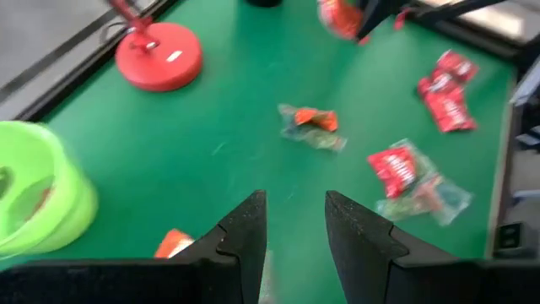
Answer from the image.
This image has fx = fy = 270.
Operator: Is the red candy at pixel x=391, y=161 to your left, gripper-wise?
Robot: No
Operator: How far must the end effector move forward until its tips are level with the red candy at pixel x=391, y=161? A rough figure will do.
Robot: 0.33 meters
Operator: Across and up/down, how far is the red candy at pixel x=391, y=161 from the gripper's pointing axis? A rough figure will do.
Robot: Right: 0.19 meters; down: 0.11 meters
